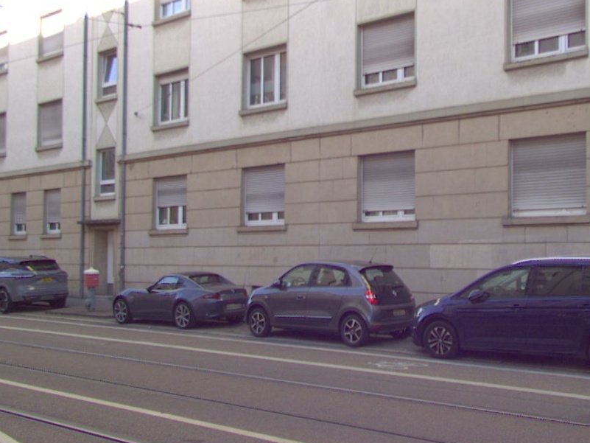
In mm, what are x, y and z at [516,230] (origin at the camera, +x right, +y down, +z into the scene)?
(4691, 174, 15180)

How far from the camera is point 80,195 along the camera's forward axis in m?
26.6

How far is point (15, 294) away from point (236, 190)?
6978mm

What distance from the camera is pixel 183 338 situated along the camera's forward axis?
15.4 metres

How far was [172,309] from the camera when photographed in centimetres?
1678

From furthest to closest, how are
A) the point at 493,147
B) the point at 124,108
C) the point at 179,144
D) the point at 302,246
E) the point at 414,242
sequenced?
1. the point at 124,108
2. the point at 179,144
3. the point at 302,246
4. the point at 414,242
5. the point at 493,147

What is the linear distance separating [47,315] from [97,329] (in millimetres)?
4514

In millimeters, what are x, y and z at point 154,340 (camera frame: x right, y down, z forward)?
(-2734, 2285, 14659)

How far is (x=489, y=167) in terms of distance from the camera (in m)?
15.7

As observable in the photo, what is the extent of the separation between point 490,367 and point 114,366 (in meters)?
5.50

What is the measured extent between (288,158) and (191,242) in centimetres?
447

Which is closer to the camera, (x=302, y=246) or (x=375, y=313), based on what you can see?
(x=375, y=313)

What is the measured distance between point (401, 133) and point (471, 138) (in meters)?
1.90

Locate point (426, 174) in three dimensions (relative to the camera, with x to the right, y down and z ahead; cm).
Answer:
(306, -106, 1678)

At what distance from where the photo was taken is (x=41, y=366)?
10495 mm

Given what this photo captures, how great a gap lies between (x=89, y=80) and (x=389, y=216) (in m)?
13.5

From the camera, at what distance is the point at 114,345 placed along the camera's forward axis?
13.3m

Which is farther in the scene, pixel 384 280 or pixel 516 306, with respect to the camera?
pixel 384 280

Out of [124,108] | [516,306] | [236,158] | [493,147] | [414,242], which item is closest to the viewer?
[516,306]

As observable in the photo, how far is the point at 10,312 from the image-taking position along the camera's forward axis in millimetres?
22012

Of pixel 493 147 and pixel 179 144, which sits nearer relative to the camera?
pixel 493 147

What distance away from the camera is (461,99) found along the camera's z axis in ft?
53.2

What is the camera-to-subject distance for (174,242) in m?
22.9
